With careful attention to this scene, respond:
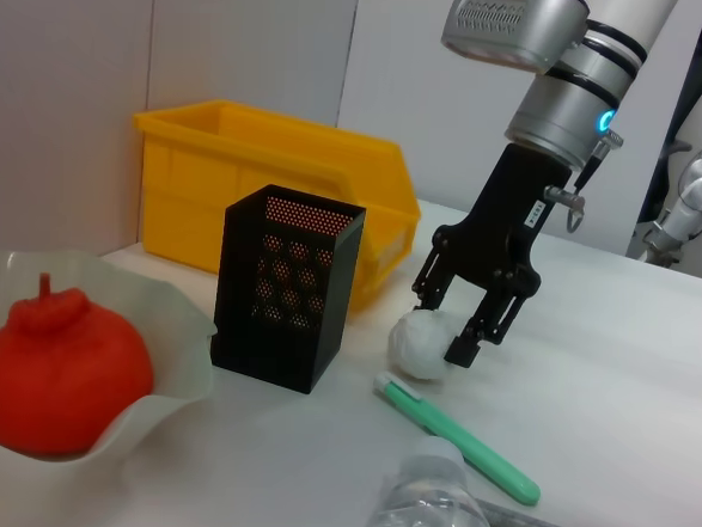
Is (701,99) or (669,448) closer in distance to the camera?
(669,448)

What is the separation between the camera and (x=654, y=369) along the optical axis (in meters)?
0.597

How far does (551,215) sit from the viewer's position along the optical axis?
94.3cm

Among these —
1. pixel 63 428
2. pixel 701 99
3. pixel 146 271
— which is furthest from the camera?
pixel 701 99

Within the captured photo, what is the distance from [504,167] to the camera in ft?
1.557

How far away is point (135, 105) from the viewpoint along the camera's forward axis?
596mm

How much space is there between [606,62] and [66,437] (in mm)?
373

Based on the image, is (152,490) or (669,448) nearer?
(152,490)

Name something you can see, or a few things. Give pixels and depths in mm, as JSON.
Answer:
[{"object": "paper ball", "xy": [422, 339], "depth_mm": 494}]

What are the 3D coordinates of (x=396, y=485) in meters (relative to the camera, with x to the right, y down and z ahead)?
(0.020, 0.099, 0.326)

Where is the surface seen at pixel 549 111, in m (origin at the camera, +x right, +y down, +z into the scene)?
(0.124, -0.095, 0.458)

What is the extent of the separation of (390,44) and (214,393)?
620 millimetres

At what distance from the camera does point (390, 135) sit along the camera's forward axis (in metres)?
0.976

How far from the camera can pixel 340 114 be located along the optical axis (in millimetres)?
988

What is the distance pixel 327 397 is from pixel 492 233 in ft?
0.499

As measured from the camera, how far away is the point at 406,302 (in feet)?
2.082

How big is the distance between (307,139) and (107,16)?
0.207 m

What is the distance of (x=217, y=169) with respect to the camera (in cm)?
57.4
